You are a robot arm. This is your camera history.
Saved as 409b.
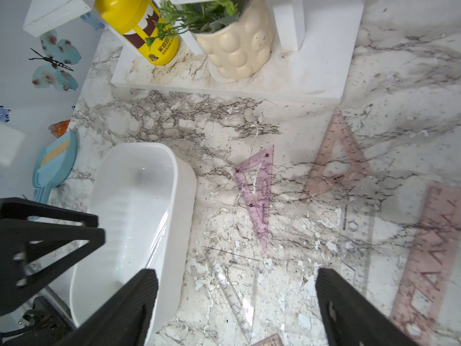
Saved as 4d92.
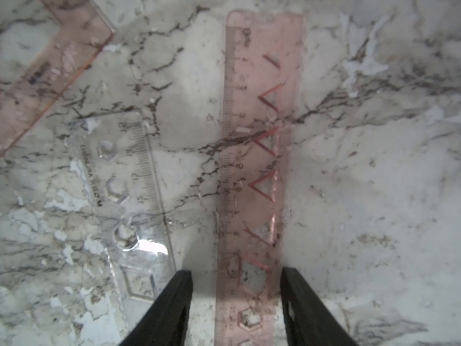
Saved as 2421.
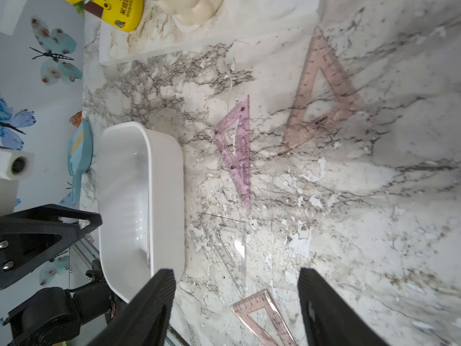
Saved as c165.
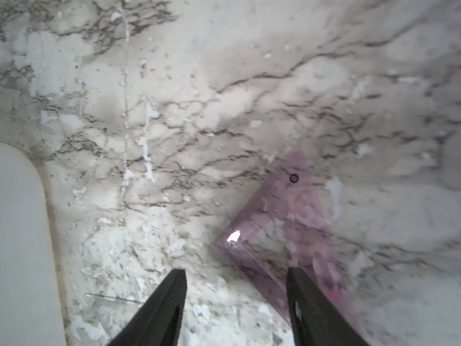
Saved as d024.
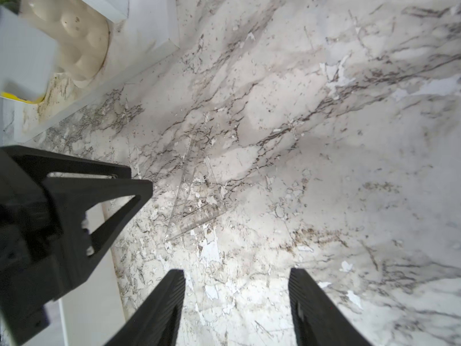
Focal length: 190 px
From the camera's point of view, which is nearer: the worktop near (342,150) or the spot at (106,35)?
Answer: worktop near (342,150)
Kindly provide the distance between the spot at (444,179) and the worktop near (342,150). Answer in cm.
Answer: 5.5
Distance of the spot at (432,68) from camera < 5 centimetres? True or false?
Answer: false
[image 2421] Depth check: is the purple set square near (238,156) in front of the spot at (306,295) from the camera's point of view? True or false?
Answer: false
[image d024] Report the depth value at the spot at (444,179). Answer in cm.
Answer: 11.3
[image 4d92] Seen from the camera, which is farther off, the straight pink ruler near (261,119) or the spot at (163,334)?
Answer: straight pink ruler near (261,119)
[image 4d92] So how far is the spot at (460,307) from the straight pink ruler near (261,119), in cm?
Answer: 13.9
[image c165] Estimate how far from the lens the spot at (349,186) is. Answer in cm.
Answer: 8.8
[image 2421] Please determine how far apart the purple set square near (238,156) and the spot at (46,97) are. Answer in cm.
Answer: 61.3
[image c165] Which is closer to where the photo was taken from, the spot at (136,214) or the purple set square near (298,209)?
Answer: purple set square near (298,209)
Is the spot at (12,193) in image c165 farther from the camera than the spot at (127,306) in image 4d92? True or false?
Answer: true
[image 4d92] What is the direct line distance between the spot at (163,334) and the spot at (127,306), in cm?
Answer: 5.3
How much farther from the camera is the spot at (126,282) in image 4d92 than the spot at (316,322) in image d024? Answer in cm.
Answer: 3.1
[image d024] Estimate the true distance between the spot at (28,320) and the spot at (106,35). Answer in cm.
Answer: 29.4
